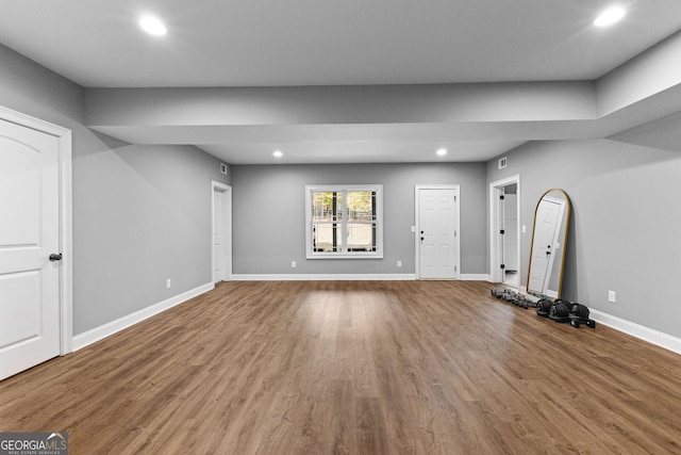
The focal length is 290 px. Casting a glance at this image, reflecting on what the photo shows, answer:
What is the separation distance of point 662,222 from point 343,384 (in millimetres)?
3466

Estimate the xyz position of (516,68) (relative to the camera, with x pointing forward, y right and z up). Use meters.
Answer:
(2.75, 1.66, 1.49)

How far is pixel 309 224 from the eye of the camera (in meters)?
6.55

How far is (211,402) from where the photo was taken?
198cm

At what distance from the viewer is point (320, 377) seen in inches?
90.9

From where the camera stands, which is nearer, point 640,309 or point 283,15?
point 283,15

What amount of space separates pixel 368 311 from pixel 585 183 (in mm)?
3304

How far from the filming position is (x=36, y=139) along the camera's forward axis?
2.53 meters

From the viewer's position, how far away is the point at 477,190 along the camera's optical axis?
6438 mm

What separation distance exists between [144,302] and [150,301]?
12 cm

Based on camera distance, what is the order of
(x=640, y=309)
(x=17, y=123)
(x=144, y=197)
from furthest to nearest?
(x=144, y=197) → (x=640, y=309) → (x=17, y=123)

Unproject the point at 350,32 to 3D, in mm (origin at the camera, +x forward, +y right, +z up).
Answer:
(2205, 76, 1472)

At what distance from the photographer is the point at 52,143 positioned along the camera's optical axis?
105 inches

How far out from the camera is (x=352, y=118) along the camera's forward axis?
10.1 ft

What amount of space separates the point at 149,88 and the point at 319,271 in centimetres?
451

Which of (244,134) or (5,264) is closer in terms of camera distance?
(5,264)

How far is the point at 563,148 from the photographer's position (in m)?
4.17

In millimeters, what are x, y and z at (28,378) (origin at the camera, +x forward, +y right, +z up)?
(2316, -2480, -1200)

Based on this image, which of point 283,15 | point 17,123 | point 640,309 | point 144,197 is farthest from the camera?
point 144,197

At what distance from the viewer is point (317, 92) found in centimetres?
308

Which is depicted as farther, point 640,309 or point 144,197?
point 144,197

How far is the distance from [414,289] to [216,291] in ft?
12.3

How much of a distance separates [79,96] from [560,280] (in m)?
6.16
